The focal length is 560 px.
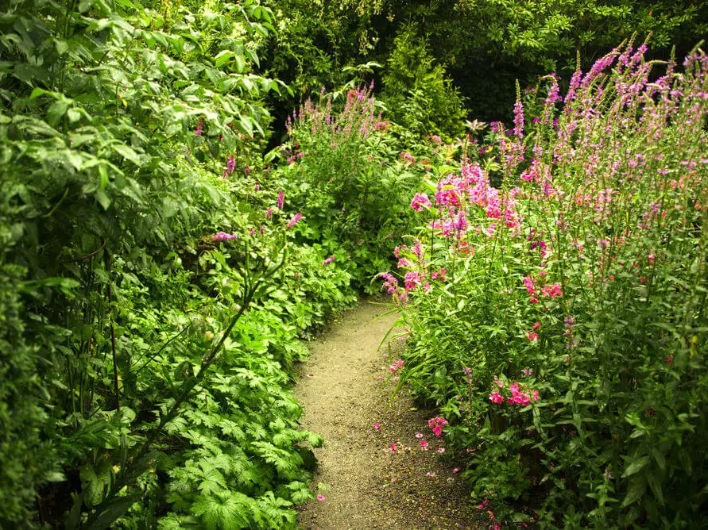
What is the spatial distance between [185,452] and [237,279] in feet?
3.17

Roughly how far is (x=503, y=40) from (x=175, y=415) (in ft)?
29.9

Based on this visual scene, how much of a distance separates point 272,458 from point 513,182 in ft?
8.77

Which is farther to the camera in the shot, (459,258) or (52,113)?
(459,258)

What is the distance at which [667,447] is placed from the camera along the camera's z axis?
2077mm

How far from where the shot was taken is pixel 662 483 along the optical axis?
216cm

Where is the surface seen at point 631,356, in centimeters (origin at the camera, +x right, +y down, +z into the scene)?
(120, 40, 242)

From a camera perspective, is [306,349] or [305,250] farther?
[305,250]

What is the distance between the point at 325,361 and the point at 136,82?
9.77 feet

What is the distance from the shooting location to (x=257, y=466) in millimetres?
2892

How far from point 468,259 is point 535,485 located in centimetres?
128

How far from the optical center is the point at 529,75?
996cm

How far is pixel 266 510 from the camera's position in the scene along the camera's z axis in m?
2.57

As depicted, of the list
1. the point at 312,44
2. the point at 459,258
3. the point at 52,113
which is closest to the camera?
the point at 52,113

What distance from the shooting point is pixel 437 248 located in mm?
4016

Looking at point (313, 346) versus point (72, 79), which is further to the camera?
point (313, 346)

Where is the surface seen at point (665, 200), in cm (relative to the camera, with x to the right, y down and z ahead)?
(145, -30, 259)

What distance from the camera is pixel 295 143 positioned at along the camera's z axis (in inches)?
265

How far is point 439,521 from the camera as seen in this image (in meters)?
2.85

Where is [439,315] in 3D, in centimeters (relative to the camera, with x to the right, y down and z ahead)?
(55, 32, 355)

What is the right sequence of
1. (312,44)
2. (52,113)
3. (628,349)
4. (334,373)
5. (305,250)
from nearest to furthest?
(52,113) < (628,349) < (334,373) < (305,250) < (312,44)

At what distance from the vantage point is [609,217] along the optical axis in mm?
2528

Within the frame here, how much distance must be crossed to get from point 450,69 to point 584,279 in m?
8.36
